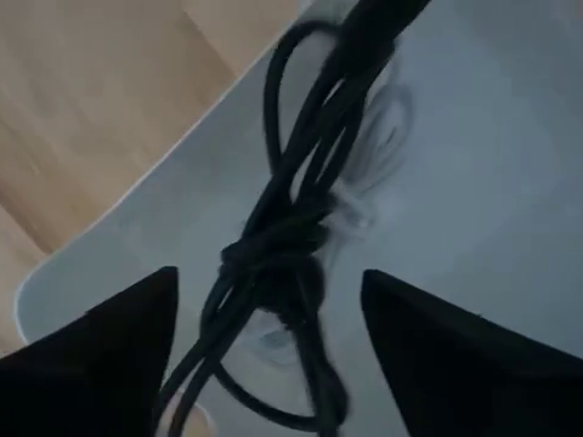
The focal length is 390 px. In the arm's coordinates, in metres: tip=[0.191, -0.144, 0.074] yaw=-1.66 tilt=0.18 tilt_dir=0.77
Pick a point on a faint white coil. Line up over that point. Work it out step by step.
Faint white coil: pixel (379, 158)
Where the gripper would land: (284, 249)
Error right in the image ≈ 0.042 m
Error up in the image ≈ 0.030 m
Image right, in the arm's axes = (cos(yaw), sin(yaw)) = (cos(-1.66), sin(-1.66)) = (-0.089, -0.996)
Image up, in the arm's axes = (-sin(yaw), cos(yaw)) = (0.996, -0.089)
Move = error right × image right + error up × image up = 0.042 × (-0.089, -0.996) + 0.030 × (0.996, -0.089) = (0.026, -0.045) m
Target = tip + move = (0.191, -0.144) + (0.026, -0.045) = (0.217, -0.189) m
Length of the move = √(0.026² + (-0.045)²) = 0.052 m
Lined up before moving (within 0.02 m)? 0.052 ≥ 0.02, so no
